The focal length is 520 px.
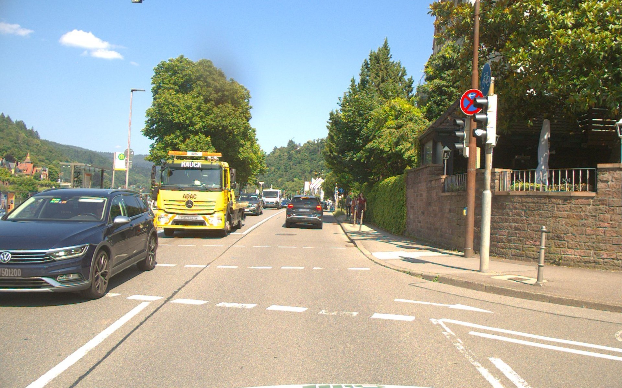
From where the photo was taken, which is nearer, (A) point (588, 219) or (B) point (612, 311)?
(B) point (612, 311)

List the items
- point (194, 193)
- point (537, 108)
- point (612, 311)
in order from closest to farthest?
point (612, 311)
point (537, 108)
point (194, 193)

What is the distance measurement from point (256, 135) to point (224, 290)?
62.1m

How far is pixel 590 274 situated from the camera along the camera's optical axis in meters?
9.46

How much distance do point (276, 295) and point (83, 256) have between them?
2.75 m

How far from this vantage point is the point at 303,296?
7.60 metres

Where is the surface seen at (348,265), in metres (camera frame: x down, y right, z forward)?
(1.52, 0.68, 11.11)

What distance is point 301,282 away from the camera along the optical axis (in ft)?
29.1

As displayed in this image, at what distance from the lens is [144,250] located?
9.57m

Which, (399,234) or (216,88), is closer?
(399,234)

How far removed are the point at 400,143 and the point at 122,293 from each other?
1907 cm

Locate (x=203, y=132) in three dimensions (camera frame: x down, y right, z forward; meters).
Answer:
(-6.61, -13.47, 62.41)

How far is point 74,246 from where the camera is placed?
704 centimetres

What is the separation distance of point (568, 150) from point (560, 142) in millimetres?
2794

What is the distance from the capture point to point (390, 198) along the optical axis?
23472mm

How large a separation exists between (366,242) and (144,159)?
51954 mm

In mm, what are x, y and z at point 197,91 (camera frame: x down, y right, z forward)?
(-11258, -13995, 61820)

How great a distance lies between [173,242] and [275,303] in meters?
9.75

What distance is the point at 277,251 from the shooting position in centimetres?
1410

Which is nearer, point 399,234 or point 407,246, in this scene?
point 407,246

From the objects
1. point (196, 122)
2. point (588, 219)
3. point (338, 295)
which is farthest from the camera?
point (196, 122)

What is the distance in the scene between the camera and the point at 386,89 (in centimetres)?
3110

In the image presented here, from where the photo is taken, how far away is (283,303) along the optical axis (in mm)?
7171
